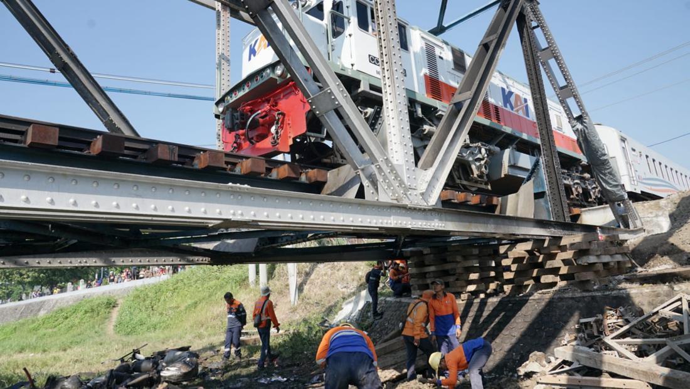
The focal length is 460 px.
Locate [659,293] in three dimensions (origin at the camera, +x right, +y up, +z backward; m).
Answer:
(4.51, -1.42, -6.59)

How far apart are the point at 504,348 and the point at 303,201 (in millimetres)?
5252

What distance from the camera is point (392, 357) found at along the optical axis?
8055 mm

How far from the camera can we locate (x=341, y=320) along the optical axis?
12.6 m

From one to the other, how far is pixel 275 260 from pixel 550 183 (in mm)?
4535

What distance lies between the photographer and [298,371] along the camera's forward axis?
8812 millimetres

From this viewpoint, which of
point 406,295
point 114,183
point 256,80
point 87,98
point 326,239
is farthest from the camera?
point 326,239

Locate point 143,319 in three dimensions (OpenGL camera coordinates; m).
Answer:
(-9.73, -6.06, -22.25)

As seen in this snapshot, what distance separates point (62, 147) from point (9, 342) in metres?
24.2

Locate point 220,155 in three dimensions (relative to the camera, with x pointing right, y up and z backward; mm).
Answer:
(-1164, 366, -4297)

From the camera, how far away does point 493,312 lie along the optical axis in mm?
8258

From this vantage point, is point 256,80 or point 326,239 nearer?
point 256,80

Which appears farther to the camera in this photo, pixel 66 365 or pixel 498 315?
pixel 66 365

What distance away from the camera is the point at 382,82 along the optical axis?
4602mm

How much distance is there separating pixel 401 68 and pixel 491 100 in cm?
695

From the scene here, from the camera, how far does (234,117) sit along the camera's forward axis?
24.4 feet

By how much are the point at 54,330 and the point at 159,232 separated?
905 inches

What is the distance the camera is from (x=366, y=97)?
7488mm

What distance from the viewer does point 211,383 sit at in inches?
324

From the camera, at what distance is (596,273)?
23.8 feet

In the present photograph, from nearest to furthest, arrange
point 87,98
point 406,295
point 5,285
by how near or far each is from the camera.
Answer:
point 87,98 < point 406,295 < point 5,285

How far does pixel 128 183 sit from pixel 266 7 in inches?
81.7
